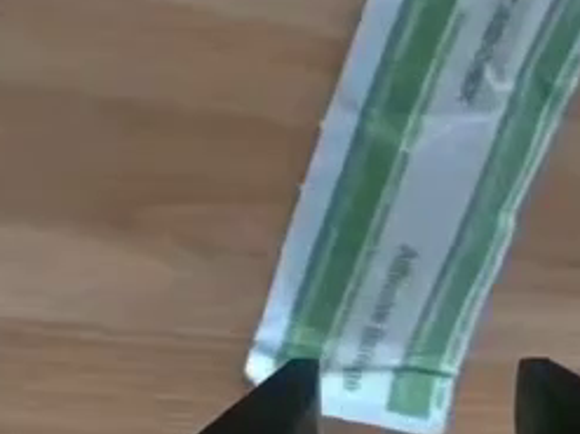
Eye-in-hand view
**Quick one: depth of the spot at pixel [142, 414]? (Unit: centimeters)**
13.1

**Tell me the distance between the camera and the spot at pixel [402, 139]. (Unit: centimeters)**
11.4

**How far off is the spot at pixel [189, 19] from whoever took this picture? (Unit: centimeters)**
10.5

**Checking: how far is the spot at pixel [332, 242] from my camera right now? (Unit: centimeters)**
12.0

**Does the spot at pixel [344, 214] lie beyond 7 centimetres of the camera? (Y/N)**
Y

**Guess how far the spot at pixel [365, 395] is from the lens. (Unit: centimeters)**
13.3

